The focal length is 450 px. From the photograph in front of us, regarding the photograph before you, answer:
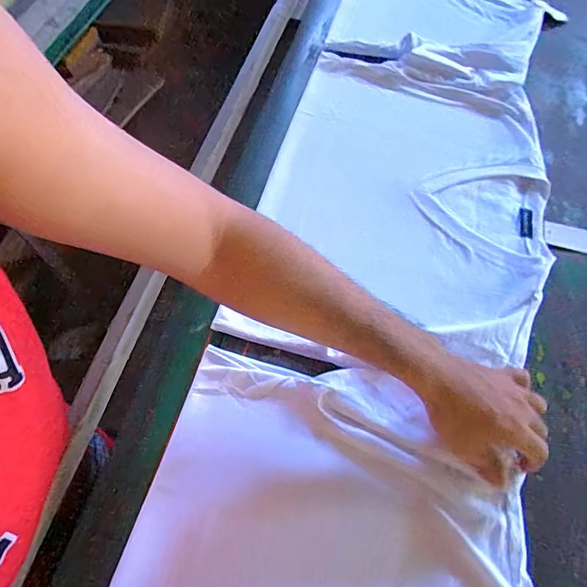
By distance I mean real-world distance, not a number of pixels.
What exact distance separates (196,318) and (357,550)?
0.302m

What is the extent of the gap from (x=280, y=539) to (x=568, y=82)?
2.681 ft

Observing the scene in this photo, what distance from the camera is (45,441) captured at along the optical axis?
0.381 meters

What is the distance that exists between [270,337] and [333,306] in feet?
0.493

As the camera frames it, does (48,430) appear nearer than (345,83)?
Yes

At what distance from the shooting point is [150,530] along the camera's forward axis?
44.0 cm

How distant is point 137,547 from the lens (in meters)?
0.433

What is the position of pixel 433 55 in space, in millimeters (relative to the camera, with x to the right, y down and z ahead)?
(231, -392, 746)

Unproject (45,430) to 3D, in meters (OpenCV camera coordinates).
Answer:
(-0.205, 0.113, 0.375)

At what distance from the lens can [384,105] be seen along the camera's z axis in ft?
2.403

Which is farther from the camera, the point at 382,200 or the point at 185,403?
the point at 382,200

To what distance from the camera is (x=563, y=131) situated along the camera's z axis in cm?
72.0

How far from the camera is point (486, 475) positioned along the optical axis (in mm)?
456

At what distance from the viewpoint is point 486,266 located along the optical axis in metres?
0.584

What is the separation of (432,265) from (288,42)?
0.513 m

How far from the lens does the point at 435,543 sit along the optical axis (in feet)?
1.416

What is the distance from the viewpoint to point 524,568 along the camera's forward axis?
42.4cm

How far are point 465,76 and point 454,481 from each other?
2.027 ft

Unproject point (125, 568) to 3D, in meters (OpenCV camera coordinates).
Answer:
(-0.157, 0.257, 0.424)

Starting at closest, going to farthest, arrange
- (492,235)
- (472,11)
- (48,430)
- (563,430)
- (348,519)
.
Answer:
(48,430), (348,519), (563,430), (492,235), (472,11)

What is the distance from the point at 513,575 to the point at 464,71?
27.65 inches

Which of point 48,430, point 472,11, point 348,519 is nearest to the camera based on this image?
point 48,430
